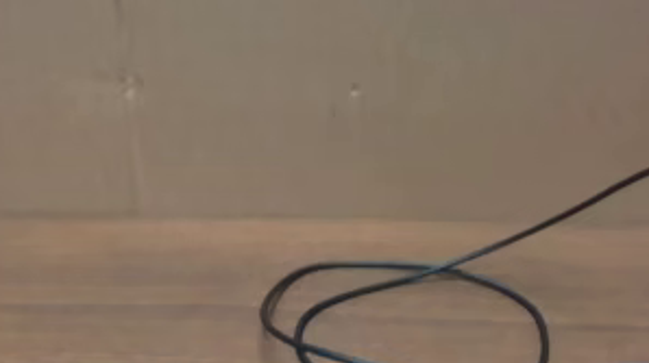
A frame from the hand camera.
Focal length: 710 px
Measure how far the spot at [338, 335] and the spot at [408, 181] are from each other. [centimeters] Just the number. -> 20.7
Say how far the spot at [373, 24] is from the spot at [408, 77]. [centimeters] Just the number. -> 5.1
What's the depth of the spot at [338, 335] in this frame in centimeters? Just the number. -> 45.5
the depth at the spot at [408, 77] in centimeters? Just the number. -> 59.6
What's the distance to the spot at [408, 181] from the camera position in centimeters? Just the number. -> 62.6
